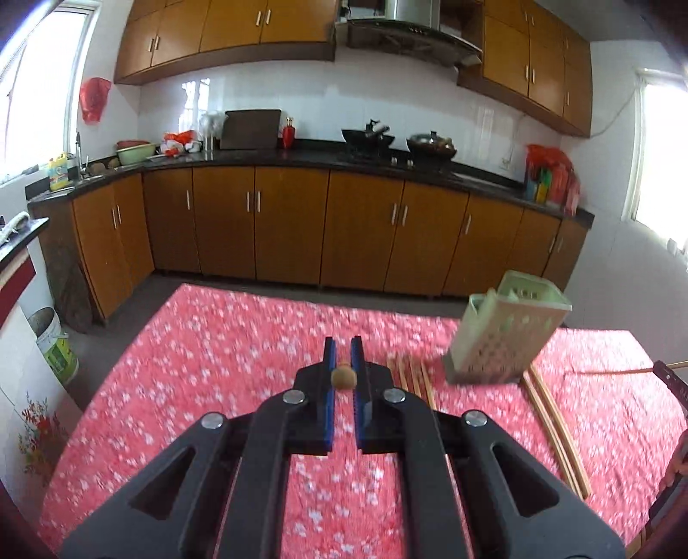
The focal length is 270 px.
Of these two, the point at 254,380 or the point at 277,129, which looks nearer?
the point at 254,380

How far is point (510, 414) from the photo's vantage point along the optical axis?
0.26 m

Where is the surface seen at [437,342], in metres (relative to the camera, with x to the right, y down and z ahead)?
(0.144, 0.095, 0.380)

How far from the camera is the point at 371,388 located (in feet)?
0.28

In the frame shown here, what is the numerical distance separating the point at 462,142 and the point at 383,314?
1808mm

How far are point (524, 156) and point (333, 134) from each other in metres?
1.57

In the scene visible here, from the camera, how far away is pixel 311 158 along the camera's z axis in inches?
51.31

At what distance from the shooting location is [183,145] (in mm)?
1483

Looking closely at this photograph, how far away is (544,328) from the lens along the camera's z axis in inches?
10.04

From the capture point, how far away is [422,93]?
1.45 meters

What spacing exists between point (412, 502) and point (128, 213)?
170.4 centimetres

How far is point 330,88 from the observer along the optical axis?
1.45 meters

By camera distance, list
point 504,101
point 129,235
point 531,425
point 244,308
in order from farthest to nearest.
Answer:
point 504,101, point 129,235, point 244,308, point 531,425

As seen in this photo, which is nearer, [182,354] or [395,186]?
[182,354]

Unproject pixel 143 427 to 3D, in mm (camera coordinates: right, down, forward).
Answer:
(-213, 157, 189)

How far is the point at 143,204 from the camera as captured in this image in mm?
1247

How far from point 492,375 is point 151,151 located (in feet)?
7.39

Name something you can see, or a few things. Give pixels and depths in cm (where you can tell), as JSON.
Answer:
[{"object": "thin stick", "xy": [615, 372]}, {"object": "chopstick", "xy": [343, 377], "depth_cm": 11.3}]
